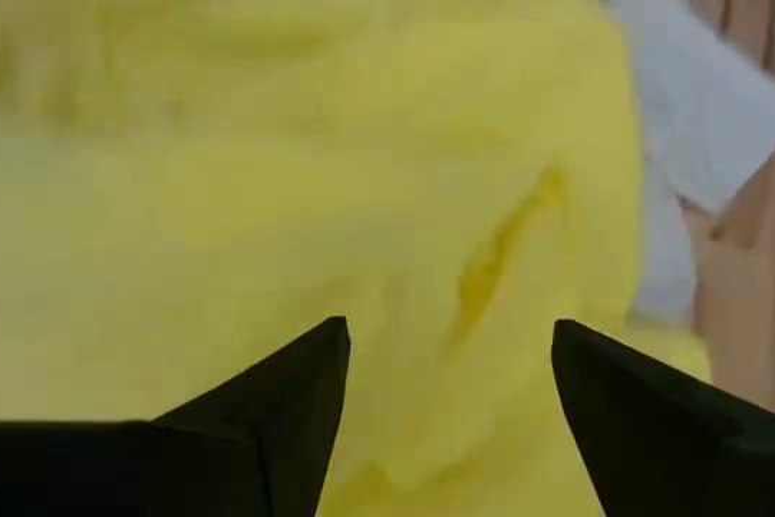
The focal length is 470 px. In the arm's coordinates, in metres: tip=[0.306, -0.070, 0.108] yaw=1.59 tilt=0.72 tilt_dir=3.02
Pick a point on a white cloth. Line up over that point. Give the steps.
White cloth: at (722, 114)
Spot straight below the gripper: (398, 382)
Gap right in the picture ≈ 0.207 m
Gap up in the picture ≈ 0.166 m
Picture right, in the arm's axes = (cos(yaw), sin(yaw)) = (cos(1.59), sin(1.59)) = (-0.019, 1.000)
Picture up, in the arm's axes = (-sin(yaw), cos(yaw)) = (-1.000, -0.019)
Move = gap right * picture right + gap up * picture up = 0.207 * (-0.019, 1.000) + 0.166 * (-1.000, -0.019) = (-0.170, 0.204) m
New position = tip + move = (0.306, -0.070) + (-0.170, 0.204) = (0.136, 0.134) m
Length of the move = sqrt((-0.170)^2 + 0.204^2) = 0.266 m
Already lined up (within 0.02 m)? 0.266 >= 0.02, so no
